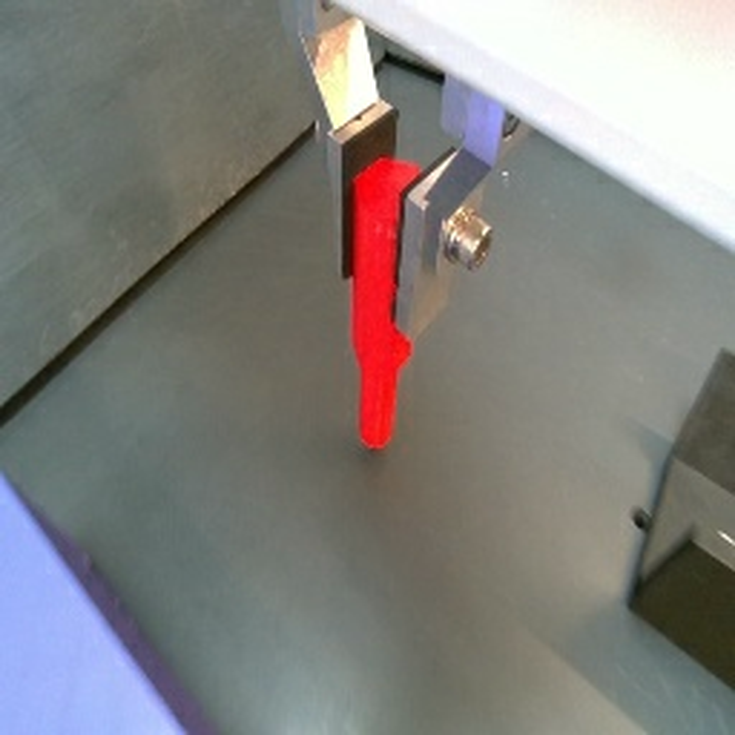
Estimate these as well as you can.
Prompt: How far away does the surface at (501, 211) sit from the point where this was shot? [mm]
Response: Roughly 291 mm.

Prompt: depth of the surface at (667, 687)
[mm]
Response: The surface at (667, 687) sits about 161 mm away.

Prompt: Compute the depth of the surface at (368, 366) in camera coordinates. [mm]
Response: Looks like 186 mm.

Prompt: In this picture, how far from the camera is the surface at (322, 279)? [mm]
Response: Maybe 267 mm.

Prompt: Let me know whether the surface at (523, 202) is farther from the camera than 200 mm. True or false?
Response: true

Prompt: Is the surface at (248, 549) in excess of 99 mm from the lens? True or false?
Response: true

